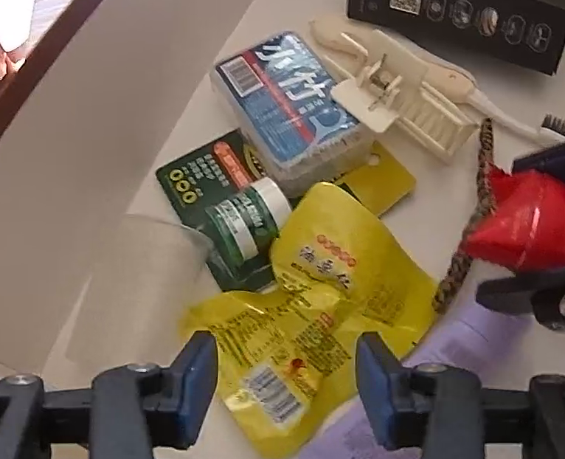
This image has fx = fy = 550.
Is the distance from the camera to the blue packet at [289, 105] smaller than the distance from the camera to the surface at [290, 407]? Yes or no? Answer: No.
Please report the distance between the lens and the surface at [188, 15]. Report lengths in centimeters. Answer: 26.5 cm.
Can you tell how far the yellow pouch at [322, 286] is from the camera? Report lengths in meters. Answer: 0.226 m.
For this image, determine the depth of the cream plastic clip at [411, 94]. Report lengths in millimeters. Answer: 250 mm.
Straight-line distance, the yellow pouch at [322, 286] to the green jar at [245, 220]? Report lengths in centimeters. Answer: 4.4 cm.
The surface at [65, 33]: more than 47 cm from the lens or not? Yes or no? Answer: No.
